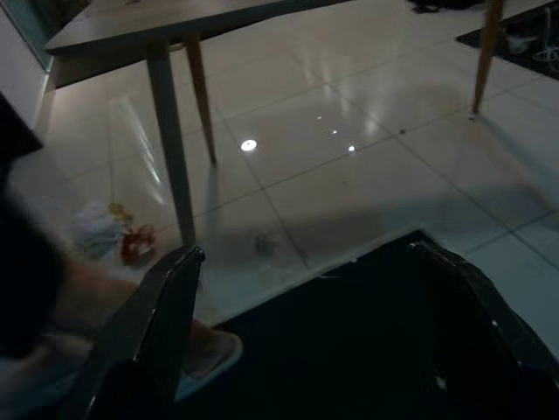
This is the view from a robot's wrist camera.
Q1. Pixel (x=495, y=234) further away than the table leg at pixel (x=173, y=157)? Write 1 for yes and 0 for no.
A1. 1

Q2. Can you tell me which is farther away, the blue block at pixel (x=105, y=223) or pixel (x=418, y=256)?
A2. I don't see a blue block.

